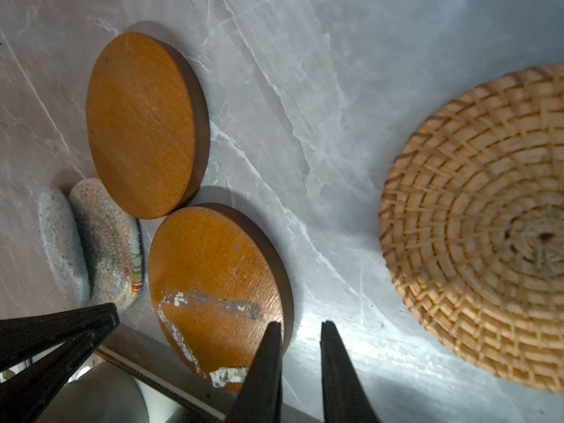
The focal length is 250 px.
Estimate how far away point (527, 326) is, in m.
0.091
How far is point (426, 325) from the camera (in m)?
0.106
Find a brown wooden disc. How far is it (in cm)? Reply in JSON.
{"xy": [146, 113], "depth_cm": 15.5}
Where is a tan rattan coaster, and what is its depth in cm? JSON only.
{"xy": [528, 215], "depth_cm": 8.7}
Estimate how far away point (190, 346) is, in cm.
16.8
